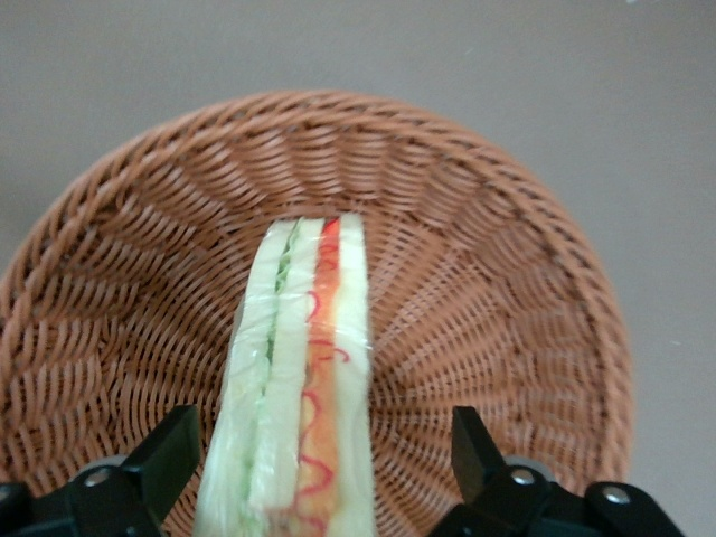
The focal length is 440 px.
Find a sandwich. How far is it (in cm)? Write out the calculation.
Location: (300, 393)
Edges: (224, 374), (369, 374)
Span in pixels = 369 − 224 = 145 px
True span ≈ 5.2 cm
Distance = focal length × true span / span in pixels = 440 × 5.2 / 145 = 15.8 cm
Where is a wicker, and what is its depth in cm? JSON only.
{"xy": [493, 279], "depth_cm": 23.4}
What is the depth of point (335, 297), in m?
0.175
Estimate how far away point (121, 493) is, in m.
0.099
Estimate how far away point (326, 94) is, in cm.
18.3
